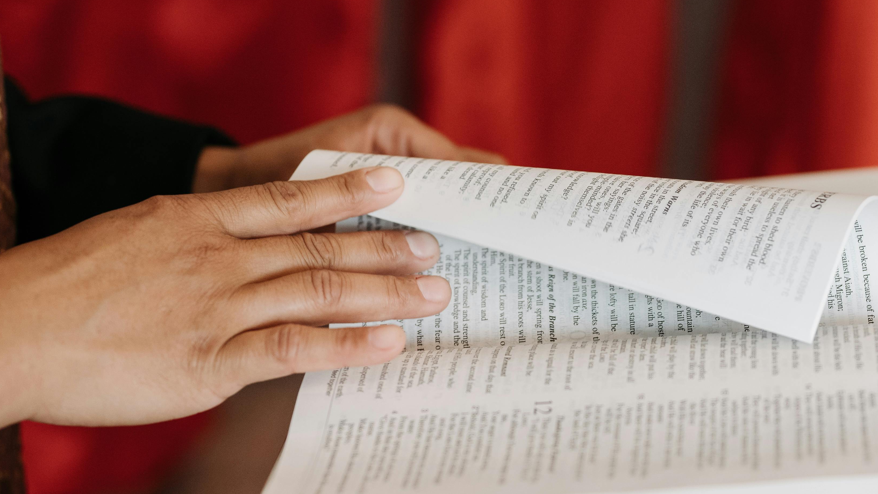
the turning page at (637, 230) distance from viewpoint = 59.5 cm
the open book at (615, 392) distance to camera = 55.6 cm
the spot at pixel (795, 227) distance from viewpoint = 58.1 cm
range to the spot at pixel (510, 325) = 61.5 cm
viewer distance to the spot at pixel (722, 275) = 57.4 cm
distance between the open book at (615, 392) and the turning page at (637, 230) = 7.0 cm
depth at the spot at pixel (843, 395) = 54.1 cm
